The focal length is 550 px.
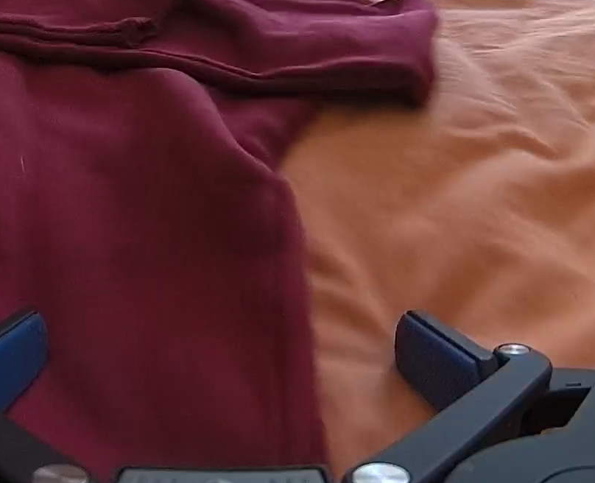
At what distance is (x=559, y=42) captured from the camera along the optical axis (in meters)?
0.367

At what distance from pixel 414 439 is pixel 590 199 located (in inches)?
7.58

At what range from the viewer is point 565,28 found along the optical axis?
15.97 inches

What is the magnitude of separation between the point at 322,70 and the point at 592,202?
143mm

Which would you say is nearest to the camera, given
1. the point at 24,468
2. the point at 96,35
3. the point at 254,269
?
the point at 24,468

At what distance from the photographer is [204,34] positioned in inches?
11.42

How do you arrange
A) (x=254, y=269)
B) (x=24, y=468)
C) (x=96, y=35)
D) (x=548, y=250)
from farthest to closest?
1. (x=96, y=35)
2. (x=548, y=250)
3. (x=254, y=269)
4. (x=24, y=468)

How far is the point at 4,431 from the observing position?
6.5cm

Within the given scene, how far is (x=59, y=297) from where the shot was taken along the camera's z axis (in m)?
0.148

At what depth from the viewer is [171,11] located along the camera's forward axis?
0.299m

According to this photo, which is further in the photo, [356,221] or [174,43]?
[174,43]

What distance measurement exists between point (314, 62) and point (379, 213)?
10.9cm

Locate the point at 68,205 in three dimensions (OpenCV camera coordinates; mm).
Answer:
(-77, -11, 174)

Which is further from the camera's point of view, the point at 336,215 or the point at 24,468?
the point at 336,215

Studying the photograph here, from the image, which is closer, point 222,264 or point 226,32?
point 222,264

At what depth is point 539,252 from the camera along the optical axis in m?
0.181

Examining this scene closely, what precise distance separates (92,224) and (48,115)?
0.078 m

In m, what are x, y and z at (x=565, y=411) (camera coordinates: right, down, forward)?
(0.049, 0.031, 0.086)

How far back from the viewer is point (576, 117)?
0.284m

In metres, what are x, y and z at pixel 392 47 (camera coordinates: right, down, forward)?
(0.051, -0.099, 0.268)

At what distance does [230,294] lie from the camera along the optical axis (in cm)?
14.8

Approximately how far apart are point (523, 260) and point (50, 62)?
0.245 m

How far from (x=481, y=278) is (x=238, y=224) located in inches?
3.16
